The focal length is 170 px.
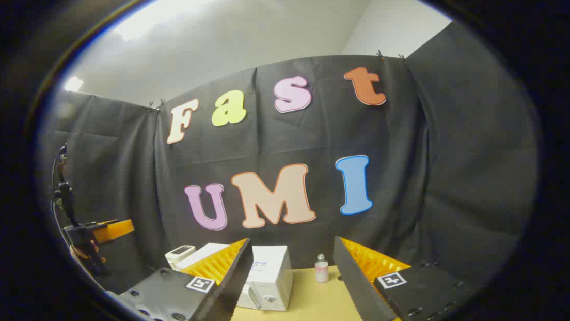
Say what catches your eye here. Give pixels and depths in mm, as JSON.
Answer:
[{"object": "small bottle", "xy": [321, 270], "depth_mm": 591}]

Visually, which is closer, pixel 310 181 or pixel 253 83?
pixel 310 181

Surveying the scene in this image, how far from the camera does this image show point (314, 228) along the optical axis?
725 millimetres

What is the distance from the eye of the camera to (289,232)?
2.426 ft

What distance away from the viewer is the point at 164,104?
37.82 inches

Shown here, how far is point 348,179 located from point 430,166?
1.526 ft

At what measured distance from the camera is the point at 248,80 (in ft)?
2.751

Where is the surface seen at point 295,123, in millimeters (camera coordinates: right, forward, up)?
(48, 769, 199)

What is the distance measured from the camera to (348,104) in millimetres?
733

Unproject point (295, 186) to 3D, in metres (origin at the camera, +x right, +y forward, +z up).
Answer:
(0.047, 0.740, -0.134)

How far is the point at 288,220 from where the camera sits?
0.738 metres

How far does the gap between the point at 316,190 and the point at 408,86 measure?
33.20 inches

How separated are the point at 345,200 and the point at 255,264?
49.7cm

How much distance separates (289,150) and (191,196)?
633 mm

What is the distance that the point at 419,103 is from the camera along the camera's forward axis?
632 mm

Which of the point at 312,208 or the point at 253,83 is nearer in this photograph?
the point at 312,208

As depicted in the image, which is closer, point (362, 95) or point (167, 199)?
point (362, 95)

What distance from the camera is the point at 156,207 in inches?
33.97
